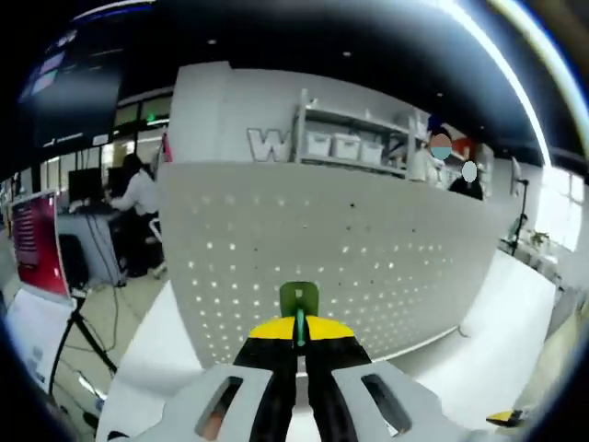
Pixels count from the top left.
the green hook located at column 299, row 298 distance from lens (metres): 0.11
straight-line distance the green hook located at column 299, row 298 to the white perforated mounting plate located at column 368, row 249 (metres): 0.15
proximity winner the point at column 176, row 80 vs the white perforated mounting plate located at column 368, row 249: white perforated mounting plate located at column 368, row 249
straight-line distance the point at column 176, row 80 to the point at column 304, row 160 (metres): 2.45
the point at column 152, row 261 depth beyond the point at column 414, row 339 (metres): 1.28
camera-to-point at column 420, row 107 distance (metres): 2.37
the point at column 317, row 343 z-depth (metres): 0.07
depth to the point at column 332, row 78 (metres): 2.25
